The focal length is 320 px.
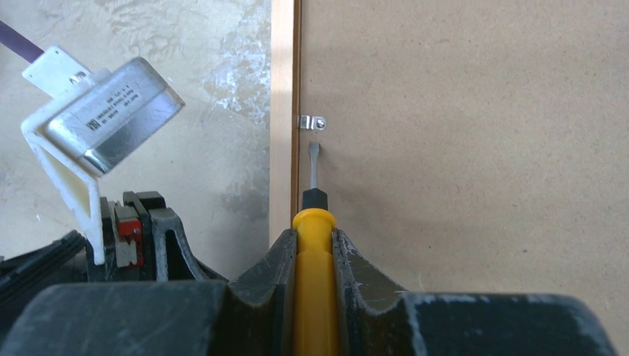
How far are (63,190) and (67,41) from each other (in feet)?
0.791

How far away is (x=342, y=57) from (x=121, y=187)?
0.211m

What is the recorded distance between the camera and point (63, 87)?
0.435 feet

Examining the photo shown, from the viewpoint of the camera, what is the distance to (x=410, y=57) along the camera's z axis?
172mm

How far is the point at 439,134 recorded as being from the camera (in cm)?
16.9

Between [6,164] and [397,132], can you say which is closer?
[397,132]

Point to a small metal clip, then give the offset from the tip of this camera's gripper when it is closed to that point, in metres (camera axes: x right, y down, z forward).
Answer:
(312, 122), offset (-0.003, -0.062, 0.046)

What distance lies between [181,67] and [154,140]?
0.060 metres

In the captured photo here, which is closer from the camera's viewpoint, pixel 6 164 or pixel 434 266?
pixel 434 266

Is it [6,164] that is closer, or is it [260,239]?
[260,239]

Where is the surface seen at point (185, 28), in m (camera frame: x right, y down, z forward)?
(-0.097, -0.111, 0.230)

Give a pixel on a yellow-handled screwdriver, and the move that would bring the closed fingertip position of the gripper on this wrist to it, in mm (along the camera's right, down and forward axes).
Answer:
(314,245), offset (0, -2, -25)

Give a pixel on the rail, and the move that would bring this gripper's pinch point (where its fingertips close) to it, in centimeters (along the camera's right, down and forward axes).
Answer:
[282, 111], offset (-2.0, -6.8, 4.1)

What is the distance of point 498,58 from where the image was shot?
0.157 meters

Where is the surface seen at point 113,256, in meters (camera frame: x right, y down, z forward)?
(-0.078, 0.028, 0.121)

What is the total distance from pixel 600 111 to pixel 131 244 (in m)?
0.211

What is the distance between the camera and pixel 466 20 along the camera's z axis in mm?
161

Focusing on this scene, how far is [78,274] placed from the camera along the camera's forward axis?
131 mm

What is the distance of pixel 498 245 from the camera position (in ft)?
0.538

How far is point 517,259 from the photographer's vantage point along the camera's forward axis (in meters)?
0.161
